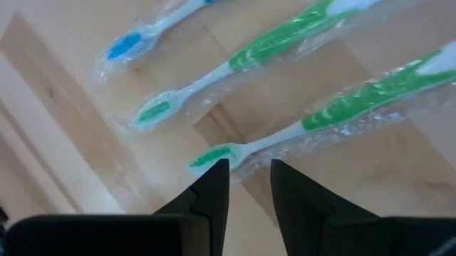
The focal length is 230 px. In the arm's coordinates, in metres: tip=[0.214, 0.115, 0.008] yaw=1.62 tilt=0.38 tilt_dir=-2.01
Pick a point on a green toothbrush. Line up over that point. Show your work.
Green toothbrush: pixel (342, 110)
Going straight down, the gripper lands at: (259, 155)
Gap right in the picture ≈ 0.039 m
Gap up in the picture ≈ 0.027 m
Picture right, in the arm's axes = (cos(yaw), sin(yaw)) = (cos(1.62), sin(1.62)) = (-0.049, 0.999)
Picture up, in the arm's axes = (-sin(yaw), cos(yaw)) = (-0.999, -0.049)
Move = gap right × picture right + gap up × picture up = 0.039 × (-0.049, 0.999) + 0.027 × (-0.999, -0.049) = (-0.029, 0.038) m
Goal = tip + move = (0.214, 0.115) + (-0.029, 0.038) = (0.185, 0.153) m
Distance to move = √((-0.029)² + 0.038²) = 0.048 m
Lined up to begin with (within 0.02 m)? 0.048 ≥ 0.02, so no
